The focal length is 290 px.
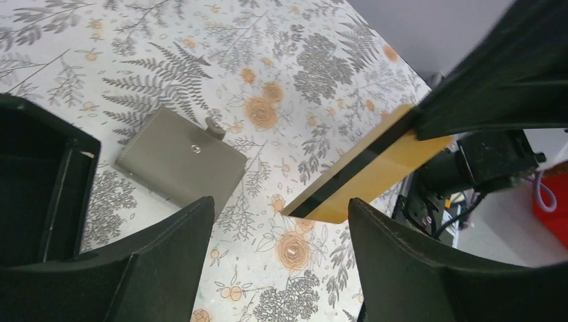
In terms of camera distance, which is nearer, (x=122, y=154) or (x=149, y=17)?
(x=122, y=154)

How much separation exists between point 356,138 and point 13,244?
39.7 cm

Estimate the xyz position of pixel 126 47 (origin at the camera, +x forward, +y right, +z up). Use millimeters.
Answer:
(309, -173, 126)

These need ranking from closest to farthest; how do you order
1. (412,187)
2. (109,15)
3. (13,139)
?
(13,139) < (109,15) < (412,187)

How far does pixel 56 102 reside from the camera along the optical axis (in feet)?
0.845

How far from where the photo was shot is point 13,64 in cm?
25.2

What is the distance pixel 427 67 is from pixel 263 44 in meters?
0.439

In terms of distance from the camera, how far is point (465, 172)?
1.343 feet

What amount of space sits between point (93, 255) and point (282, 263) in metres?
0.253

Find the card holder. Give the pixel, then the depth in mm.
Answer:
(181, 157), 277 mm

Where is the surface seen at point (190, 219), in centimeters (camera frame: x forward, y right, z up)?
(11.0, -3.6, -2.1)

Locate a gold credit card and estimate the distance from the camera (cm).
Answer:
(375, 171), 14.8 cm

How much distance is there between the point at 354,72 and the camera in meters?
0.500

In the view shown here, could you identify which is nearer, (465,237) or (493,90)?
(493,90)

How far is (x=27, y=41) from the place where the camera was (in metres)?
0.264

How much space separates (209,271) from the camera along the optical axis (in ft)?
0.882

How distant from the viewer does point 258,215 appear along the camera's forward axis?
1.030 feet

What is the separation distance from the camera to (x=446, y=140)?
0.138 metres

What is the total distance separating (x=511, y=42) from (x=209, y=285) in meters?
0.271
